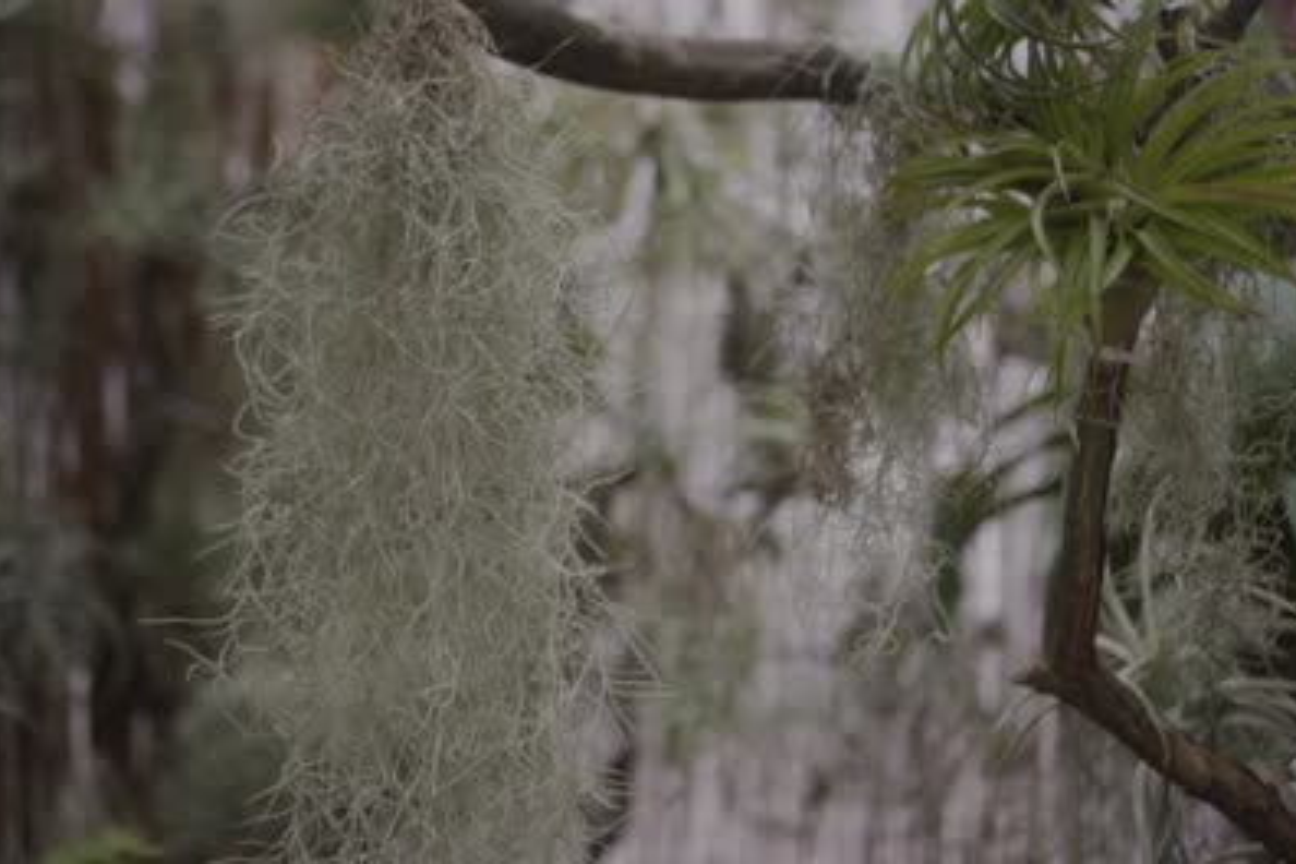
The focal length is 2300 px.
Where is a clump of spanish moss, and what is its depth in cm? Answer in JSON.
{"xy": [882, 374], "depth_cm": 146.2}
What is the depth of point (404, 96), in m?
1.261
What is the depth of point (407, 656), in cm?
125.2
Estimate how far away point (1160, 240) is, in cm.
124.5
